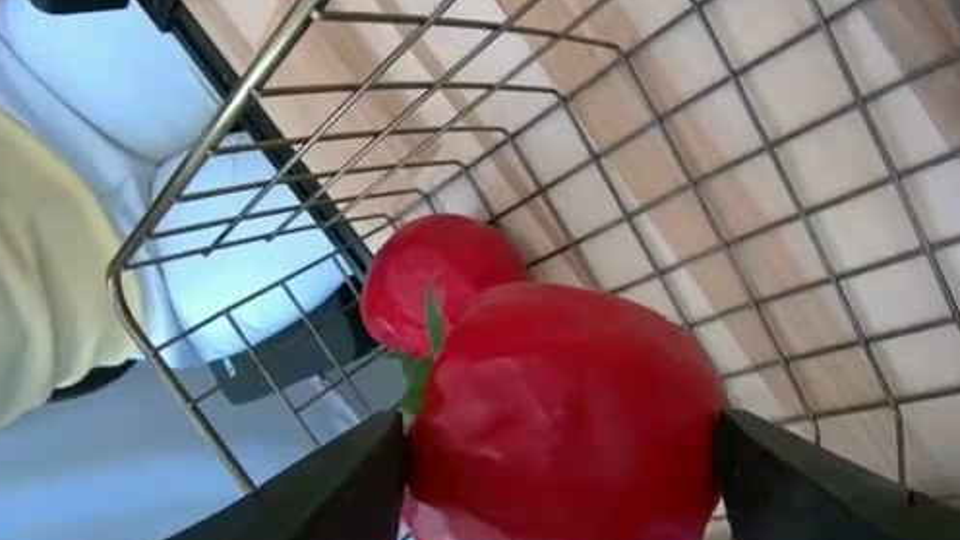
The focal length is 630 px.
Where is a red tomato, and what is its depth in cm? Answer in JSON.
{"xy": [566, 463], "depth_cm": 9.7}
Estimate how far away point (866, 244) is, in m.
0.200
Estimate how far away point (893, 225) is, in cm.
19.3
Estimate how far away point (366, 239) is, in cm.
32.7
